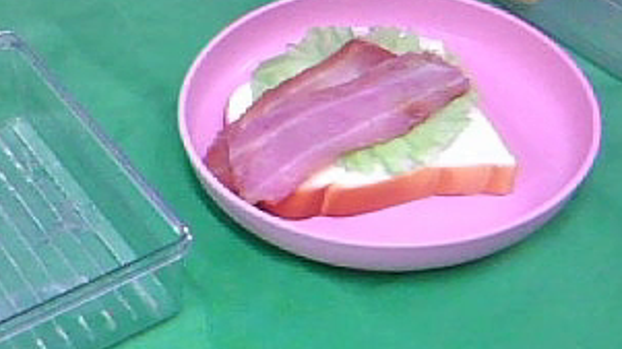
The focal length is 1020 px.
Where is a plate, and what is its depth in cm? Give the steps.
Location: (536, 96)
Endpoints: (180, 127), (600, 127)
Size in pixels = 600 - 180 = 420 px
Physical size ~ 20.8 cm
Depth = focal length * physical size / size in pixels = 1020 * 20.8 / 420 = 50.5 cm
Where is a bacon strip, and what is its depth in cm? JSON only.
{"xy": [275, 149], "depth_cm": 50.2}
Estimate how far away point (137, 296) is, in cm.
44.6
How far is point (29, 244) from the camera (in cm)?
50.4
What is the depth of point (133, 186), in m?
0.47
